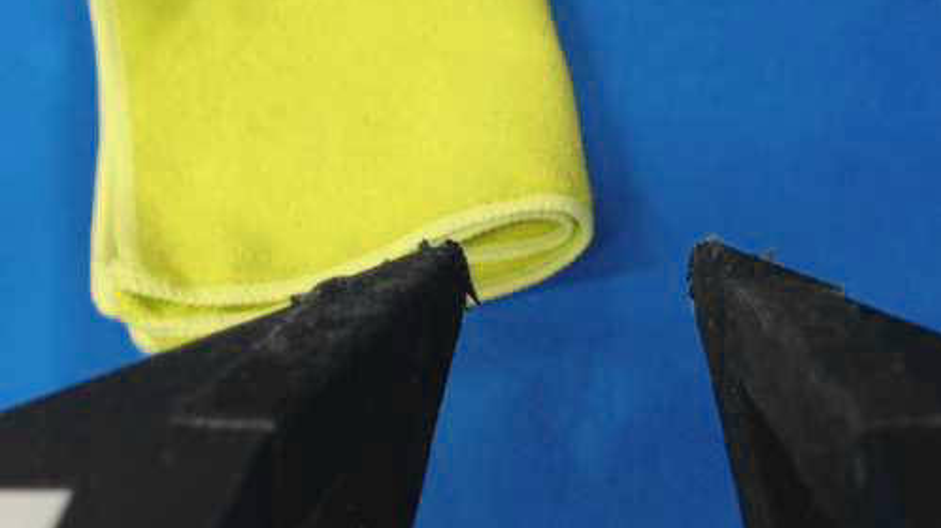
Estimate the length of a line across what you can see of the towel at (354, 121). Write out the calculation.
Physical size ≈ 14.6 cm
Edge pixels: (98, 161), (570, 89)
Size in the image = √((570 - 98)² + (161 - 89)²) = 477 px
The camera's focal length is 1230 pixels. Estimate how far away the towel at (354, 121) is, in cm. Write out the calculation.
Depth = focal length × physical size / size in the image = 1230 × 14.6 / 477 = 37.6 cm
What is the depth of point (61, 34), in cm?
43.5
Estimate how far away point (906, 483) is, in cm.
7.9
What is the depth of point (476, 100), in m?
0.38
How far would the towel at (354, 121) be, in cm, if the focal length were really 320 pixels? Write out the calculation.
Depth = focal length × physical size / size in the image = 320 × 14.6 / 477 = 9.8 cm
